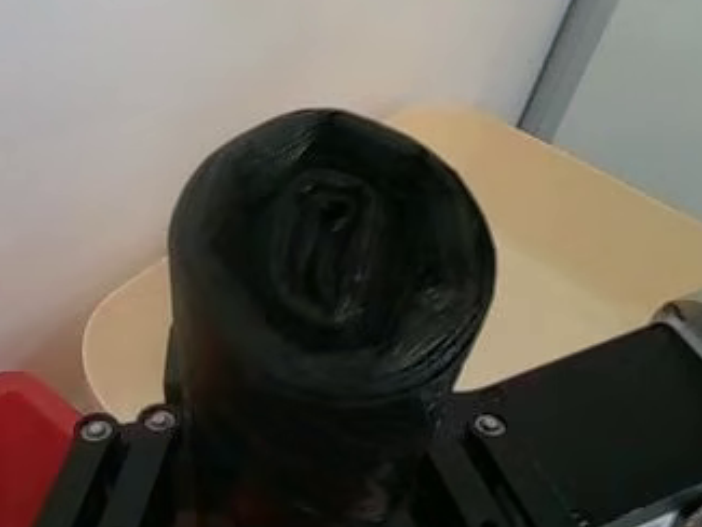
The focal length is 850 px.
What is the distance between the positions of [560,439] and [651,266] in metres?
0.41

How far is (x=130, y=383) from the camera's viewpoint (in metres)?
0.37

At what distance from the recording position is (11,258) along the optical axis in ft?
1.02

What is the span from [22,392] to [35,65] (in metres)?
0.12

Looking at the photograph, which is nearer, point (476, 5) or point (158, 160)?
point (158, 160)

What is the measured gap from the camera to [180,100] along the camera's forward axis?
0.36 metres

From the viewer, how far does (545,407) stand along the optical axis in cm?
19.8

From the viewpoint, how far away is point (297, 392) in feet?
0.36

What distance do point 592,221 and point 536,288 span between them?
0.188 ft

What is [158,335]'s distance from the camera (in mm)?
392

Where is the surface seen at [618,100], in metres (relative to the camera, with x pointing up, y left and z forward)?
(0.163, -0.265, 0.878)

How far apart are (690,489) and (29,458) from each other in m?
0.24

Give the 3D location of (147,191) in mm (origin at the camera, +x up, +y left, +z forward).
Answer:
(32, 90, 371)

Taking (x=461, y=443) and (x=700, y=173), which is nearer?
(x=461, y=443)

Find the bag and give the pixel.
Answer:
[331,290]

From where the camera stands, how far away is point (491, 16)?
0.67 m

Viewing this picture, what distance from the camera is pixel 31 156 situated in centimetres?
29.3

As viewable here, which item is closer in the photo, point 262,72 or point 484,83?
point 262,72
